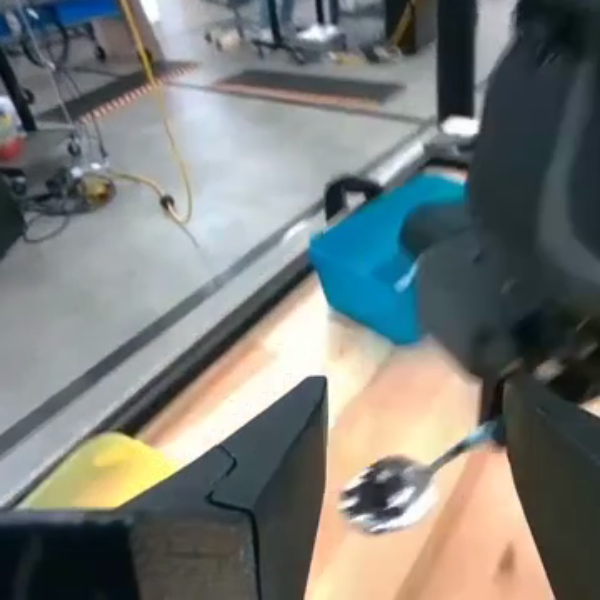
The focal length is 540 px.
Prompt: tcp to the blue bin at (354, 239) along the approach axis, how far
Response: Estimated 42.0 cm.

Prompt: can u tell if the blue bin is left or right of gripper
Response: Looks like left.

